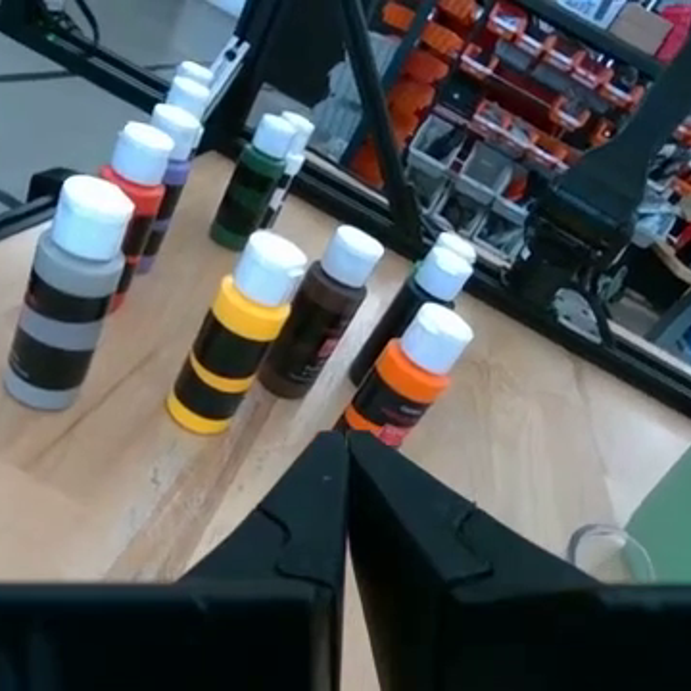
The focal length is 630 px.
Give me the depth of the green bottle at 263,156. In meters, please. Roughly 0.445 m from the viewpoint.
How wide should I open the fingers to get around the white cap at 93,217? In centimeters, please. Roughly 2.5 cm.
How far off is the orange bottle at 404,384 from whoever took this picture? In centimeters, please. About 28.5 cm from the camera.
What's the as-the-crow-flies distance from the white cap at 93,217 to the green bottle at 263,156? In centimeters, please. About 24.3 cm, straight-line.
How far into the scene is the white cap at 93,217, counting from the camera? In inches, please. 8.9 in.
